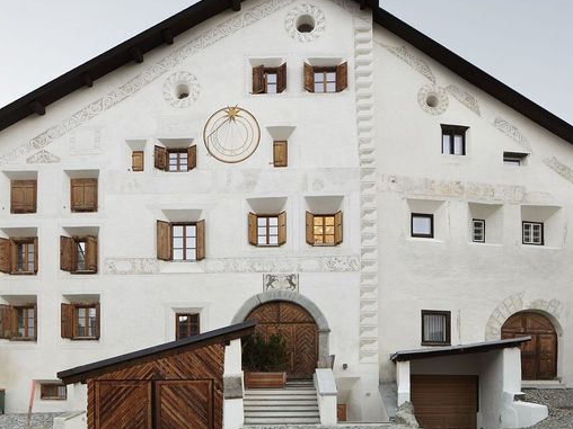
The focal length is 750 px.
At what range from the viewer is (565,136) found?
74.8 feet

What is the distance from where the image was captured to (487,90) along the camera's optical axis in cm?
2241

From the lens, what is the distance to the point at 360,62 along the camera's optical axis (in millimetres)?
21524

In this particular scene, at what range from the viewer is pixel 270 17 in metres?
21.8

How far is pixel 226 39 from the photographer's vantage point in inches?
855

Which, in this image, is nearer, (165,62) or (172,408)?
(172,408)

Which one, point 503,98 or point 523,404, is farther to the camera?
point 503,98

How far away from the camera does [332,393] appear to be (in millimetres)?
16987

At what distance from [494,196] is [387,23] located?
603 cm

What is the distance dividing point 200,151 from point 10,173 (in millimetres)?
5540

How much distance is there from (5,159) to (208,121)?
19.6 ft

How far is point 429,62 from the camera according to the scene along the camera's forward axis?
2231 centimetres

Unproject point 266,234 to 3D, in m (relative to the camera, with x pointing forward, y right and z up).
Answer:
(21.38, -0.56, -0.58)

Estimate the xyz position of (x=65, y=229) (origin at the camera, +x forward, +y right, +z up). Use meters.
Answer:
(21.41, -6.29, -0.42)

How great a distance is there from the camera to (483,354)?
66.6 ft

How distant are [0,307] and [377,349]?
10.7 meters

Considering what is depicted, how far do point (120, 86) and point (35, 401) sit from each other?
924cm

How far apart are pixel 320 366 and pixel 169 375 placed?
4.29 metres

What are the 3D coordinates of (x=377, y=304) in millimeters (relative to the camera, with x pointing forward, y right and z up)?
(20781, 2524, -2509)

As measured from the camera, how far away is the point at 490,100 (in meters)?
22.6

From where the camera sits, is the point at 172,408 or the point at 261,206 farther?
the point at 261,206
